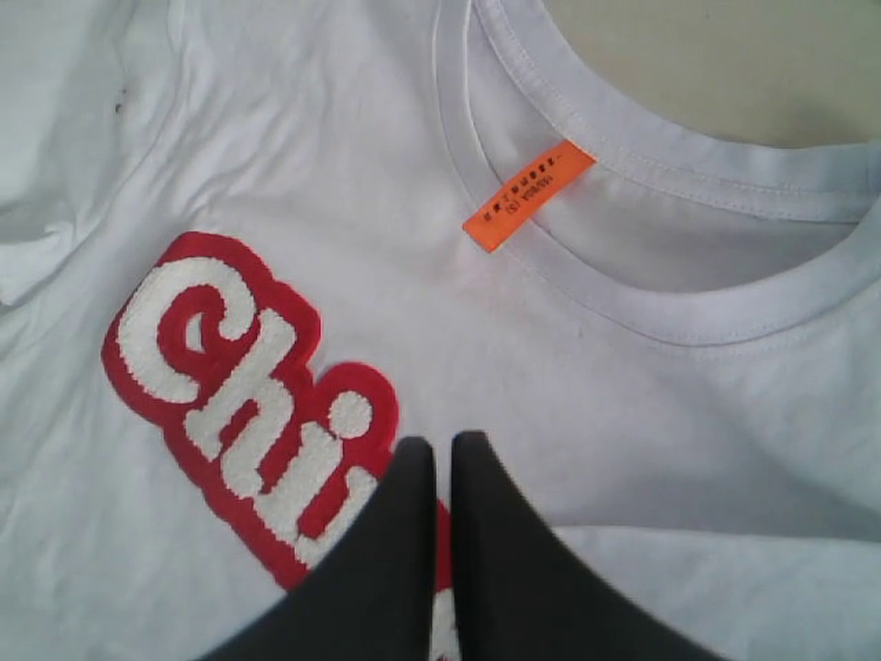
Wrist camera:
the white T-shirt distance from lens - 221 millimeters
the tag camera depth - 236 millimeters
d(the tag near (525, 193), the white T-shirt near (662, 354)) - 71 millimeters
